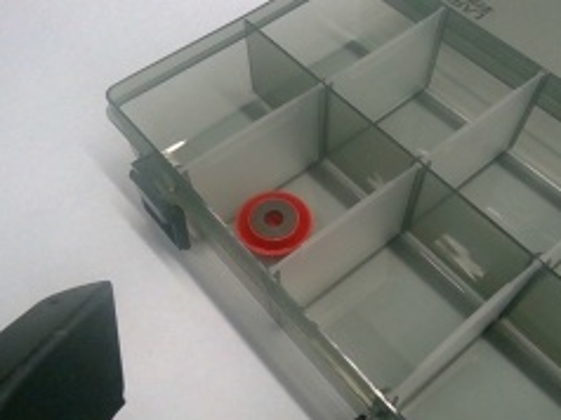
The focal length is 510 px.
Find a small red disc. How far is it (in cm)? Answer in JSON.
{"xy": [272, 222], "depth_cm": 19.8}
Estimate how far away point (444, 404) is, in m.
0.171
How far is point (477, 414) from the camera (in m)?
0.170
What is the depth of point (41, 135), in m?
0.229
